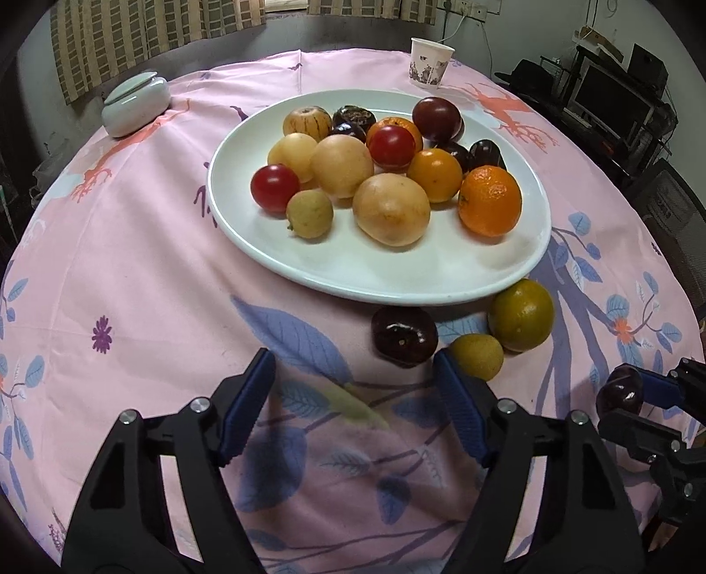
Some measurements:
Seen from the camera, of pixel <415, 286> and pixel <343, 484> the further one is pixel <415, 286>.
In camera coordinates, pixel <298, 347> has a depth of 13.0 centimeters.
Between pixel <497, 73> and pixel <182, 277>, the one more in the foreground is pixel <182, 277>.
